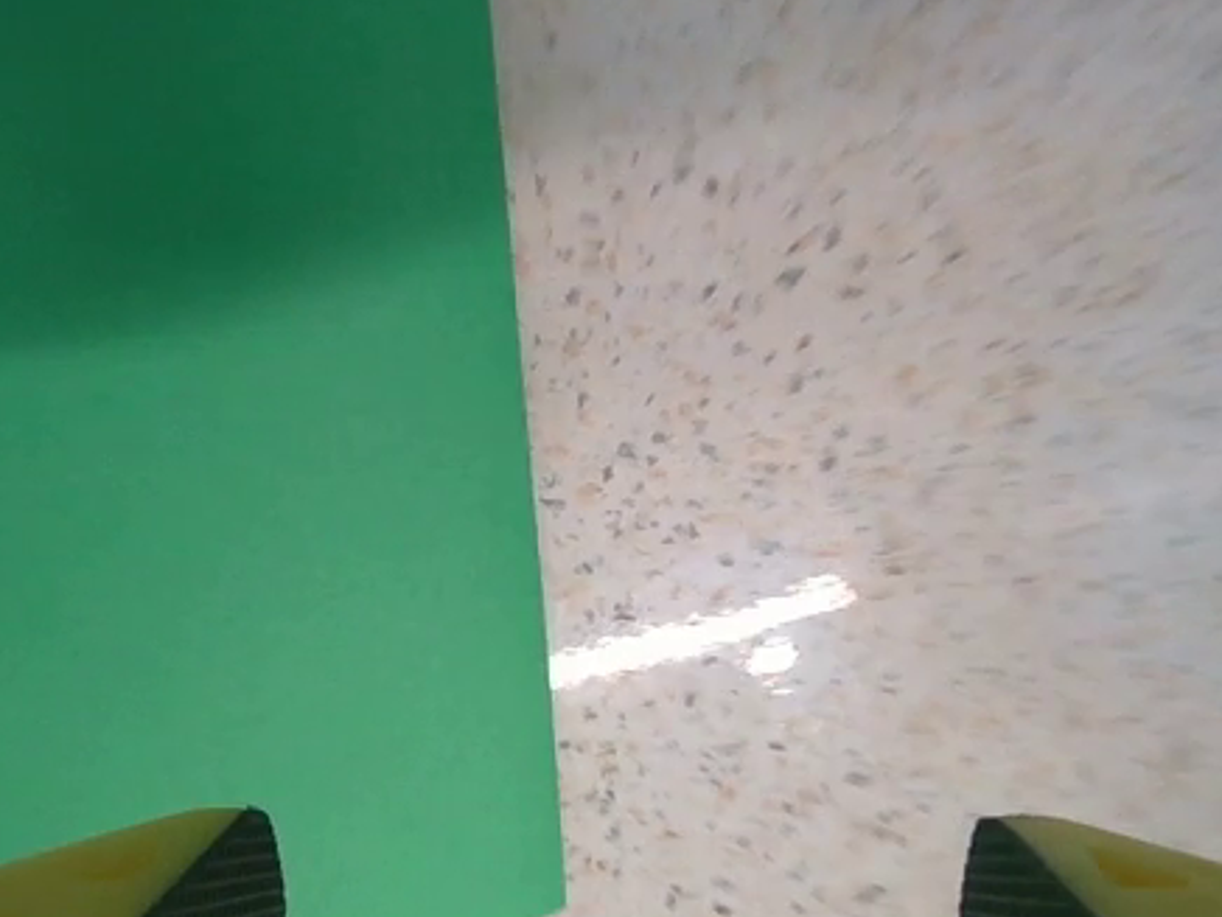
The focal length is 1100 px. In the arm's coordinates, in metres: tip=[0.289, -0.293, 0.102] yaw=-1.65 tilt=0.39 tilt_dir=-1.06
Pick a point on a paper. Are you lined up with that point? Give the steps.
Paper: at (172, 354)
Spot straight below the gripper: (438, 537)
Error right in the picture ≈ -0.038 m
Error up in the picture ≈ 0.032 m
Picture right, in the arm's axes = (cos(yaw), sin(yaw)) = (cos(-1.65), sin(-1.65)) = (-0.079, -0.997)
Picture up, in the arm's axes = (-sin(yaw), cos(yaw)) = (0.997, -0.079)
Move = error right × picture right + error up × picture up = -0.038 × (-0.079, -0.997) + 0.032 × (0.997, -0.079) = (0.035, 0.035) m
Target = tip + move = (0.289, -0.293) + (0.035, 0.035) = (0.324, -0.258) m
Length of the move = √(0.035² + 0.035²) = 0.049 m
Lined up (within 0.02 m)? 0.049 ≥ 0.02, so no
